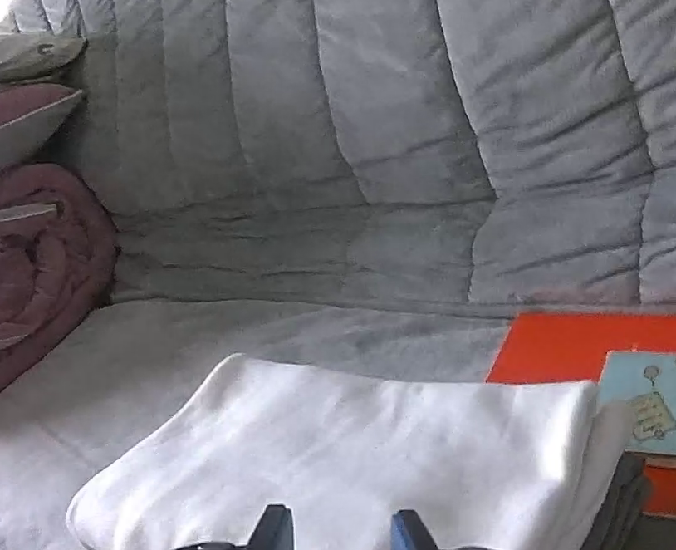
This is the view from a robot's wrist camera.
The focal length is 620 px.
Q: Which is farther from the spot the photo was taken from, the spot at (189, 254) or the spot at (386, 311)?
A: the spot at (189, 254)
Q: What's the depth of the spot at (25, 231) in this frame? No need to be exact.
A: 876 millimeters
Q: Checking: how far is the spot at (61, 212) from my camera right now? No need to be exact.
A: 918 millimeters
